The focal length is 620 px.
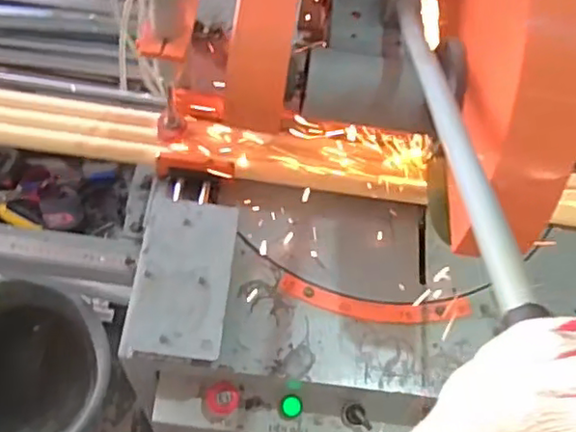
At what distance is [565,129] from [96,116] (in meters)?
0.598

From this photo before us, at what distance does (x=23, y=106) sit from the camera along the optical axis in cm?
86.3

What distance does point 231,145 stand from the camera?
0.874 metres

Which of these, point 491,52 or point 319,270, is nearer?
point 491,52

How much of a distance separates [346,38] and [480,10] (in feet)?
0.519

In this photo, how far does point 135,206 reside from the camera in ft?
2.945

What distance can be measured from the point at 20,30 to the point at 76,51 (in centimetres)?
18.5

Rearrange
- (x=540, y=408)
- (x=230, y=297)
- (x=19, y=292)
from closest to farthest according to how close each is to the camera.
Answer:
(x=540, y=408)
(x=230, y=297)
(x=19, y=292)

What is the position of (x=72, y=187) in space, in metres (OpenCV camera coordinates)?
(-0.335, -0.044, 0.959)

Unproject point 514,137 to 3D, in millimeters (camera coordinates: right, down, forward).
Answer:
(198, -69, 554)

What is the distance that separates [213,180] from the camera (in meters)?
0.838

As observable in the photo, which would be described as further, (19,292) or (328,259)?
(19,292)

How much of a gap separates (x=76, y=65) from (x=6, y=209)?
1083mm

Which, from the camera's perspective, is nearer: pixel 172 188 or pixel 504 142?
pixel 504 142

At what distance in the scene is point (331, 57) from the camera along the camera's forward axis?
0.710 metres

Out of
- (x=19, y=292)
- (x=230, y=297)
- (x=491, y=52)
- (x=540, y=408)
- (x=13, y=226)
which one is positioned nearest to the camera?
(x=540, y=408)

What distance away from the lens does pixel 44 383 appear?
4.657ft

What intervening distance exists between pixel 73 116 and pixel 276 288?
0.373m

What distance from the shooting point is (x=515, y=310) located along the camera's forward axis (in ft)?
1.082

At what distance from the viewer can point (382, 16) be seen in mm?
770

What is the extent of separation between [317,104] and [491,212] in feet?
1.158

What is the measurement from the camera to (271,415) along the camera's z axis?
32.48 inches

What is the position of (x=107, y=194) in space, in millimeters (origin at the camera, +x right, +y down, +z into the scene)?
(-282, -34, 965)
